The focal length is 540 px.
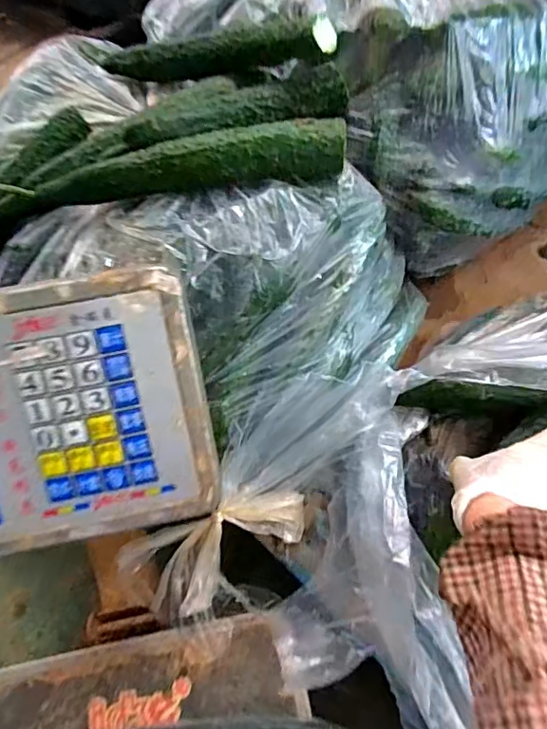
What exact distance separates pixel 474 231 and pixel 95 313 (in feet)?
1.276

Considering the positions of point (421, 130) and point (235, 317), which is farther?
point (421, 130)

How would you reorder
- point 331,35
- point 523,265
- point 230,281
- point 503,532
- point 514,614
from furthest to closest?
point 523,265 → point 331,35 → point 230,281 → point 503,532 → point 514,614

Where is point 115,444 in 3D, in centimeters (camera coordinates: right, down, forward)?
(-9.1, 4.6, 30.8)

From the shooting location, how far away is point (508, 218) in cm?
54.8

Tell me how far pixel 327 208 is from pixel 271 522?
0.893ft

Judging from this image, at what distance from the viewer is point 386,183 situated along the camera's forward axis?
491mm

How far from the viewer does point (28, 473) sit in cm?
30.8

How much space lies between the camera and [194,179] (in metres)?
0.423

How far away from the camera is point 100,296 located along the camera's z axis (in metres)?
0.289

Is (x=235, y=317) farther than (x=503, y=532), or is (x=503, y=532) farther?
(x=235, y=317)

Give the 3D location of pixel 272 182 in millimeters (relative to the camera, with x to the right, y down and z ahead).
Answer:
(-1, -140, 414)

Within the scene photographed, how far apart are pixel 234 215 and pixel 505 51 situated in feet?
0.912

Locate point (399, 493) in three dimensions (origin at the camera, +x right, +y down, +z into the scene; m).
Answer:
(0.096, 0.098, 0.411)

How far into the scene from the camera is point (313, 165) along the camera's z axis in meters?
0.415

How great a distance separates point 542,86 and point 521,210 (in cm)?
11.3

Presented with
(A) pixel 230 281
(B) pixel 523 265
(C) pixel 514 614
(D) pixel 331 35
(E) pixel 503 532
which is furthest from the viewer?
(B) pixel 523 265

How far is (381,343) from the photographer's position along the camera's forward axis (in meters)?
0.530

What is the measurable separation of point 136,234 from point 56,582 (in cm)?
42.3

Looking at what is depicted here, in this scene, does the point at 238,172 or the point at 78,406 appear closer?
the point at 78,406

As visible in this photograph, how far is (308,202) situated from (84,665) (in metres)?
0.448

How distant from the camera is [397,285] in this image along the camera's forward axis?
1.712 feet

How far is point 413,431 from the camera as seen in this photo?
1.560 feet
